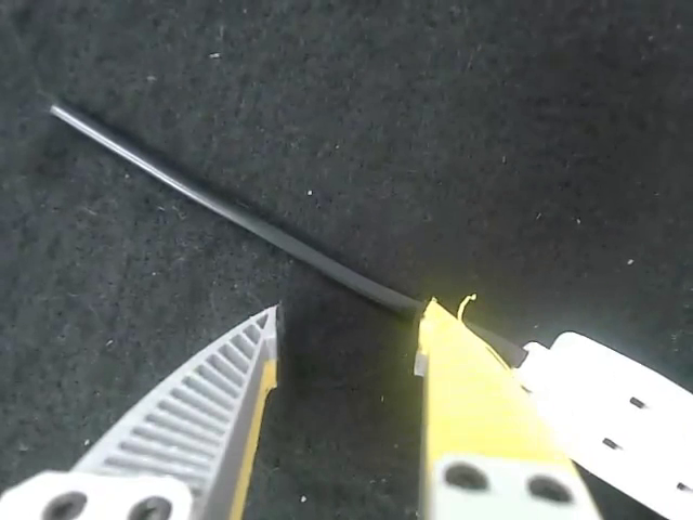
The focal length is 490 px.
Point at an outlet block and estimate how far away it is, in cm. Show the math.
Pixel: (606, 401)
Endpoints: (587, 469), (647, 369)
Apparent size = sqrt((647 - 587)**2 + (469 - 369)**2) = 117 px
Real size ~ 3.2 cm
Depth = focal length * real size / apparent size = 490 * 3.2 / 117 = 13.4 cm
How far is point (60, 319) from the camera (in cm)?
13.3
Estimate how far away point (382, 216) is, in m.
0.135
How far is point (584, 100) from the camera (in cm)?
13.5
